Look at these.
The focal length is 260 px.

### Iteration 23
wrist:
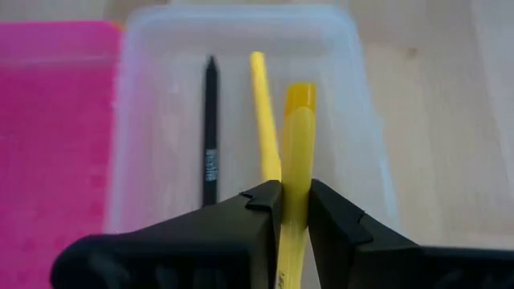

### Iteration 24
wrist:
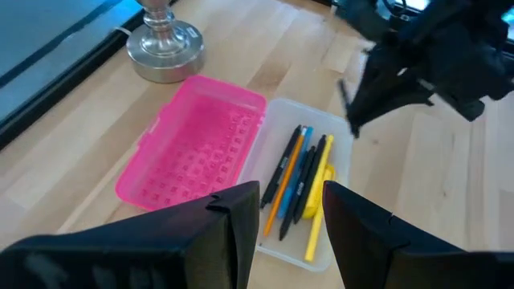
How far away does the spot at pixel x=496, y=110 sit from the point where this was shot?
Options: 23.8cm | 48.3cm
48.3cm
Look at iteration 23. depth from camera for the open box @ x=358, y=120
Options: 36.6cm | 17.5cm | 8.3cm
17.5cm
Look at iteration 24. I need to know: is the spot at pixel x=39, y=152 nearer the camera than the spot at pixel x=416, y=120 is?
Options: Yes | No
Yes
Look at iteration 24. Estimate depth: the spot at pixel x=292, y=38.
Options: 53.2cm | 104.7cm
53.2cm
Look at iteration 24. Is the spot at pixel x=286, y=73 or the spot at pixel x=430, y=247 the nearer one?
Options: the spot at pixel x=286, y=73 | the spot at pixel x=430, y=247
the spot at pixel x=430, y=247
